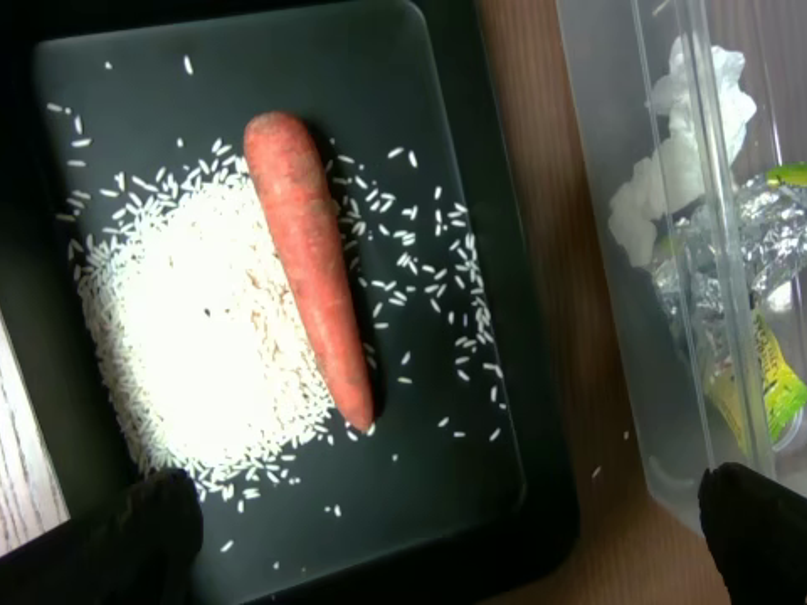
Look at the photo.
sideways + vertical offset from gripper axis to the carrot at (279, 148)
Left 0.065 meters, up 0.033 meters.

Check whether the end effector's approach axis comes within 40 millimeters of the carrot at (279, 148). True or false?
False.

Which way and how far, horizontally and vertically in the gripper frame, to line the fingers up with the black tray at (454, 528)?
Right 0.005 meters, down 0.144 meters.

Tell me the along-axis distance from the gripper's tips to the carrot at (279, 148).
About 0.149 meters.

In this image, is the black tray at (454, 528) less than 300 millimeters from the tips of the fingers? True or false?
True.

